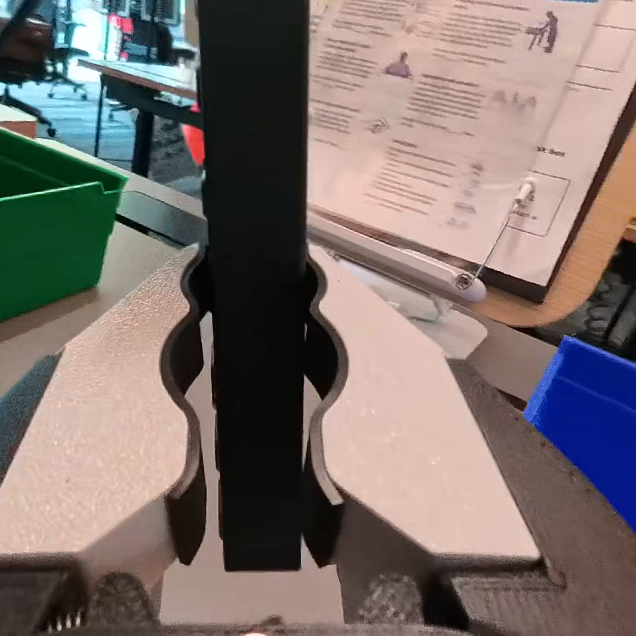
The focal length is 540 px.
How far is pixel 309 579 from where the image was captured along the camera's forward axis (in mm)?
269

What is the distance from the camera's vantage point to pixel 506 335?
0.610 m

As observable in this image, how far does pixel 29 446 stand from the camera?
0.238 ft

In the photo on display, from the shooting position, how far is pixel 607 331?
2.618 metres

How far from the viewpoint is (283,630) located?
0.172 ft

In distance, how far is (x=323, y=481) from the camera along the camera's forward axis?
0.073 meters

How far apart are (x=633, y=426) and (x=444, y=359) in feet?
1.003

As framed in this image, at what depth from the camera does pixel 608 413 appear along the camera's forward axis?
1.158ft

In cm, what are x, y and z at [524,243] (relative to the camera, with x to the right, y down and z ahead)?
(14.6, -5.5, 40.9)

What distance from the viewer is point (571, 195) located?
408 millimetres

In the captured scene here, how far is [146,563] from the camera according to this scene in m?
0.070

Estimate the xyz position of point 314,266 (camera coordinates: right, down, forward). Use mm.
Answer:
(-2, -12, 120)

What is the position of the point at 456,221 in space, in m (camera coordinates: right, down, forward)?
(0.102, -0.074, 0.421)
